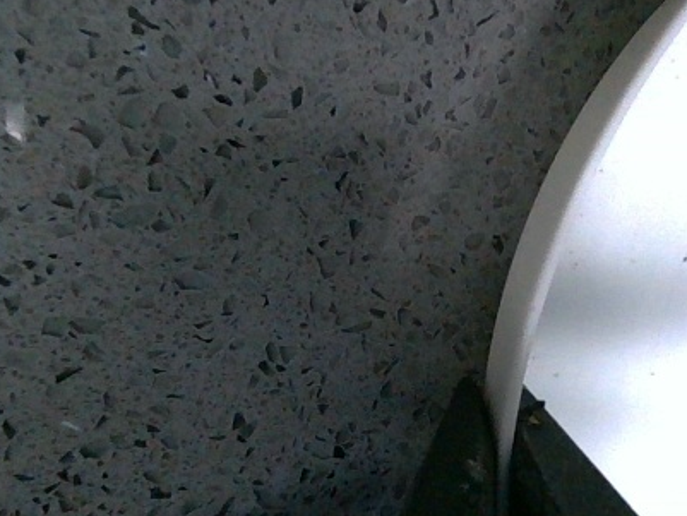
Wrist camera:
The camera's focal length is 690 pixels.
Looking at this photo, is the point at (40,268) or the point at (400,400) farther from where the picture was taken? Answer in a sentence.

The point at (400,400) is farther.

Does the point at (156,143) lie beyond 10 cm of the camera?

No.

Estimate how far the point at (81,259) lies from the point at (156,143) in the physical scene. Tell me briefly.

approx 1.5 cm

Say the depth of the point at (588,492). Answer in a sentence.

I'd say 6.9 cm.

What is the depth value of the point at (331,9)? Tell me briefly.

Close to 8.4 cm.

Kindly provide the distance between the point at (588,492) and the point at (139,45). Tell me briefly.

Roughly 6.8 cm in a straight line.

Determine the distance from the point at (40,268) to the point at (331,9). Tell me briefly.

Straight line: 4.4 cm.

